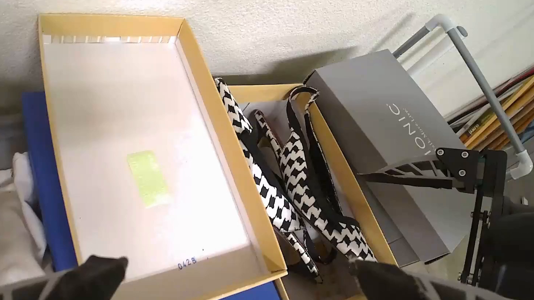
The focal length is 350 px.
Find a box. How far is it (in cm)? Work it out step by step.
Location: (154, 175)
Edges: (60, 180), (233, 131)
Size in the image = √((233 - 60)² + (180 - 131)²) = 180 px
Actual size ≈ 15.6 cm
Distance from the camera = focal length · actual size / size in the image = 350 · 15.6 / 180 = 30.3 cm
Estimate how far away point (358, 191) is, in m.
0.412
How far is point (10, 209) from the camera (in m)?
0.294
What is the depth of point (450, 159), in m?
0.268
